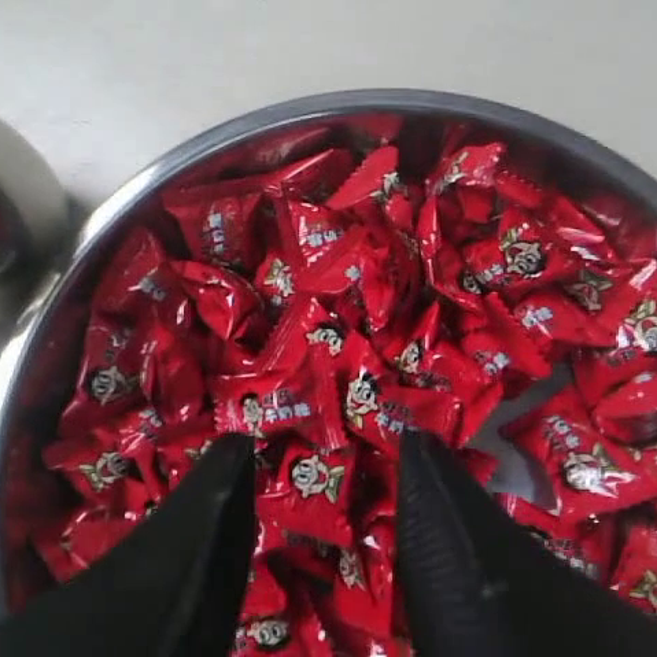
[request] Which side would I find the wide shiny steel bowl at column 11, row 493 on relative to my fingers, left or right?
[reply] left
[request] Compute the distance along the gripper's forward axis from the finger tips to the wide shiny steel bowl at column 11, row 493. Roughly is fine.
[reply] 7 centimetres
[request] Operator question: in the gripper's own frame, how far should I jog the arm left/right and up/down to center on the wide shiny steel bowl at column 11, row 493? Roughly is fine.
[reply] left: 9 centimetres, down: 5 centimetres
